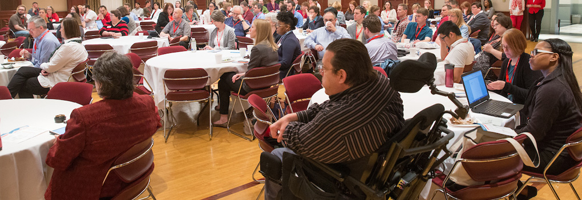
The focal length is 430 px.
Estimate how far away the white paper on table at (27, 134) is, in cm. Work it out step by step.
Opposite edges: (3, 141), (40, 127)
Real size ~ 25.6 cm
Size in the image = sqrt((40 - 3)**2 + (141 - 127)**2) = 40 px
Depth = focal length * real size / size in the image = 430 * 25.6 / 40 = 275.2 cm
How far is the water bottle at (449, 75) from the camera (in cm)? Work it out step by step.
Opposite edges: (449, 63), (448, 87)
Real size ~ 21.4 cm
Size in the image = sqrt((449 - 448)**2 + (87 - 63)**2) = 24 px
Depth = focal length * real size / size in the image = 430 * 21.4 / 24 = 383.4 cm
